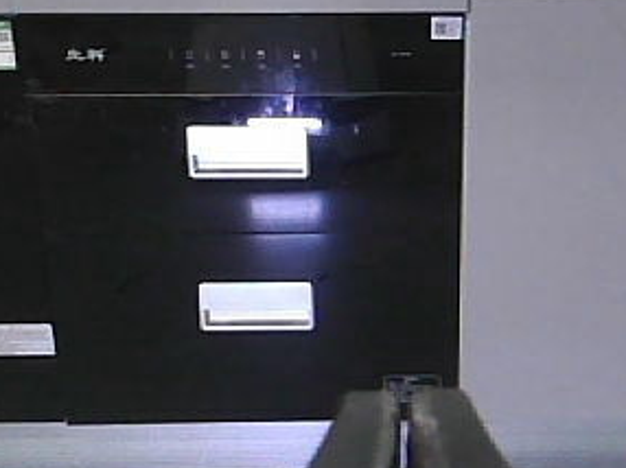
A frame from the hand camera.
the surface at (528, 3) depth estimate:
137 centimetres.
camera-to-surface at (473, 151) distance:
146 centimetres.
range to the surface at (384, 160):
148 centimetres.
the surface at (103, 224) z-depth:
155 centimetres.
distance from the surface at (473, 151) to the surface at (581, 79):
17 centimetres.
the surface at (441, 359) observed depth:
160 centimetres.
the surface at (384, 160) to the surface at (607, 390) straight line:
49 centimetres.
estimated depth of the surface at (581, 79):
140 centimetres.
